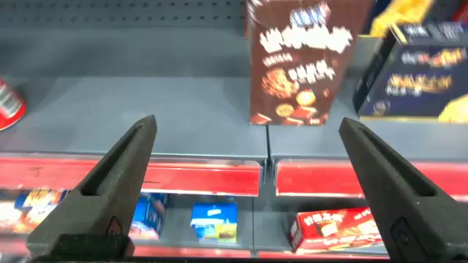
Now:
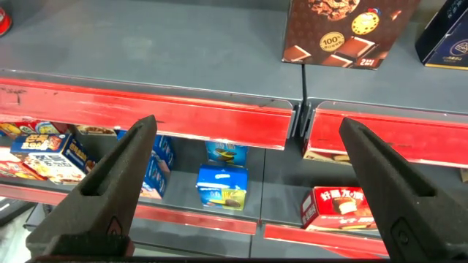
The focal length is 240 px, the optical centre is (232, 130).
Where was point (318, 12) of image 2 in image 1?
[270, 94]
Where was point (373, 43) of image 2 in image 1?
[314, 110]
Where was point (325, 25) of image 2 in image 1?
[278, 100]
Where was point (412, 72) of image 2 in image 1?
hidden
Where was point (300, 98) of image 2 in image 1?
[266, 155]
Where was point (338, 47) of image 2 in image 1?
[290, 114]
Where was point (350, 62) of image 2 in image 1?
[302, 122]
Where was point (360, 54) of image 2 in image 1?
[308, 117]
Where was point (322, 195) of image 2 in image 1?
[306, 220]
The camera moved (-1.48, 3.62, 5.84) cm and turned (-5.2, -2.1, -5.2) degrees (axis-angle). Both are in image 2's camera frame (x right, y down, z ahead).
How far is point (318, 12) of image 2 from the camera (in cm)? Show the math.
Same point in image 1: (270, 94)
Lens distortion: small
Corrected for the turn = (270, 94) rotated by (5.2, 2.1, 5.2) degrees = (284, 75)
Shift in y = 75 - 12 = 63 px
Pixels from centre = 75 - 130 = -55 px
Depth = (focal length · move down - pixels from centre · move ahead) / shift = (240 · 3.62 - (-55) · 5.84) / 63 = (868.8 - (-321.2)) / 63 = 1190 / 63 = 18.9 cm
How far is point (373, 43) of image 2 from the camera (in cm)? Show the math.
Same point in image 1: (314, 110)
Lens distortion: small
Corrected for the turn = (314, 110) rotated by (5.2, 2.1, 5.2) degrees = (327, 96)
Shift in y = 96 - 43 = 53 px
Pixels from centre = 96 - 130 = -34 px
Depth = (focal length · move down - pixels from centre · move ahead) / shift = (240 · 3.62 - (-34) · 5.84) / 53 = (868.8 - (-198.56)) / 53 = 1067.36 / 53 = 20.1 cm
